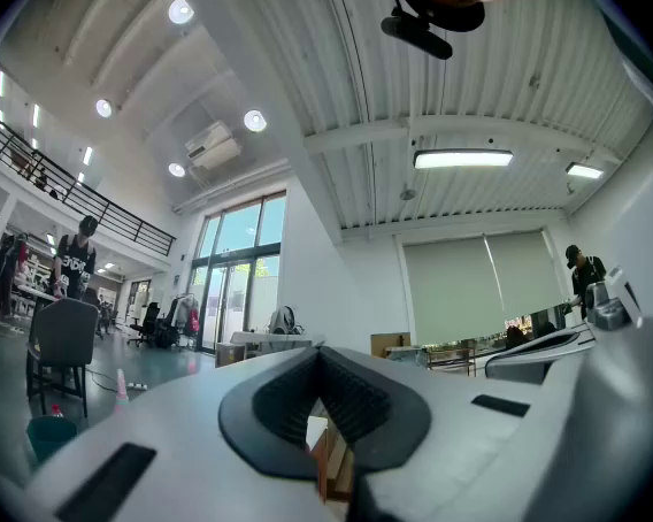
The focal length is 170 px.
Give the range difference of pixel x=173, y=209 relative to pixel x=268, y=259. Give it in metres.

~0.80 m

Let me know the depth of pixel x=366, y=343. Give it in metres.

~2.51 m

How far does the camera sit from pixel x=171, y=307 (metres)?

~3.52 m

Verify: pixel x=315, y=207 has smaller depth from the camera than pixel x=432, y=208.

Yep

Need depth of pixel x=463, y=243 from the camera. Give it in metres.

~2.77 m

